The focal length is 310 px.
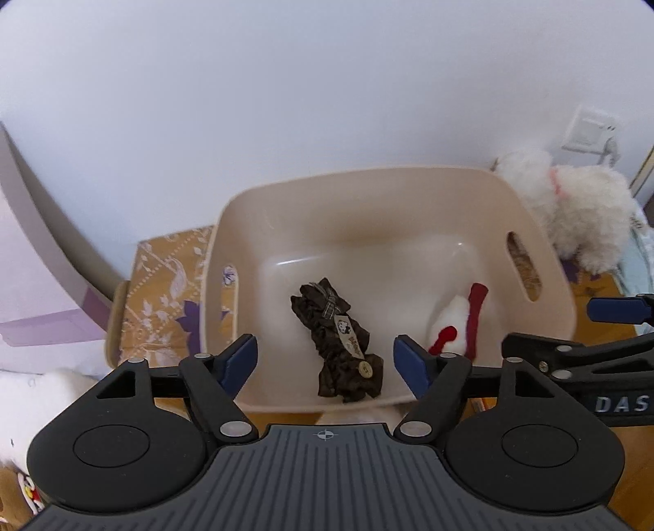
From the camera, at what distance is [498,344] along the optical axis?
297 millimetres

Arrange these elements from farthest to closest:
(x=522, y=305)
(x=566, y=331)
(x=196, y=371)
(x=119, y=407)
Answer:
(x=522, y=305) → (x=566, y=331) → (x=196, y=371) → (x=119, y=407)

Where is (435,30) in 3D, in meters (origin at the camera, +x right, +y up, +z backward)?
(0.112, 0.259, -0.229)

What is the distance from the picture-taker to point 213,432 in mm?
60

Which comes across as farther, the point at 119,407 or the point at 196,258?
the point at 196,258

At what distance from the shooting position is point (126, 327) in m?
0.33

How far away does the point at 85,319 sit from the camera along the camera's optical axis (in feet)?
1.20

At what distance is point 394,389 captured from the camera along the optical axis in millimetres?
283

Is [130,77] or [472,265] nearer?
[130,77]

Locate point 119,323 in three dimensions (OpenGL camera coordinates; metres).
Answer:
(-0.283, -0.066, -0.336)

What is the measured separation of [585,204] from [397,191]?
10.46 inches

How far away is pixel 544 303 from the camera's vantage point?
23.9cm

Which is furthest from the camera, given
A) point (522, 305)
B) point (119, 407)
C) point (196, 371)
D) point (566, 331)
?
point (522, 305)

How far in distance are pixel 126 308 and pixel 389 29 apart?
1.510ft

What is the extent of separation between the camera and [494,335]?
30.4 centimetres

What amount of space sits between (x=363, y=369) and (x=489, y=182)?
0.786ft

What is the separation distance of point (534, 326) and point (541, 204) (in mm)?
180

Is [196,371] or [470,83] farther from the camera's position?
[470,83]

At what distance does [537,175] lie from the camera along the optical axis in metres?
0.32

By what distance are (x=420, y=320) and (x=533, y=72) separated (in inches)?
14.07

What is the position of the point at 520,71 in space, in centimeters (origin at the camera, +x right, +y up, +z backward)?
(24.0, 25.6, -26.1)

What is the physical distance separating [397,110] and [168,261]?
35.4cm

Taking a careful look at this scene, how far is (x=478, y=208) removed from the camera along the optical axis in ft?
1.06
